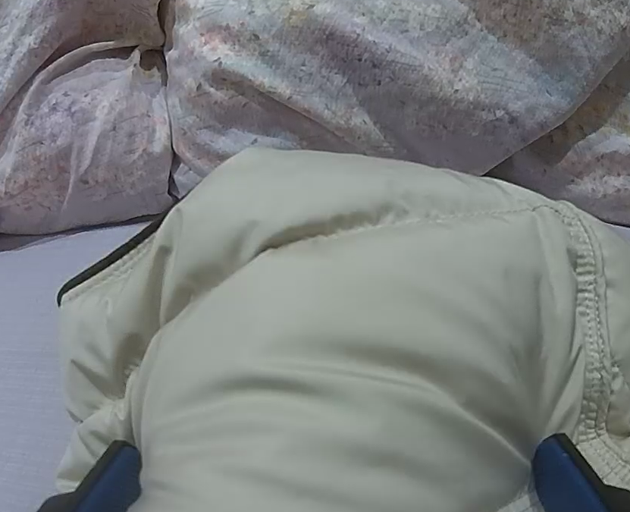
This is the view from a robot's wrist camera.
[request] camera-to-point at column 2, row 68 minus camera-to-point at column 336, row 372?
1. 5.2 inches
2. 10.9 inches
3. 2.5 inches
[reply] 1.
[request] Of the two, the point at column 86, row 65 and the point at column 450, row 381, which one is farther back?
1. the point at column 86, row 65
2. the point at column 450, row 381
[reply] 1.
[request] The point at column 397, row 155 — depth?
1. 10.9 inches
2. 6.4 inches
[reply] 1.
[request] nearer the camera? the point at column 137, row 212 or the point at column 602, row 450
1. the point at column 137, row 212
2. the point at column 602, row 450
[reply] 2.
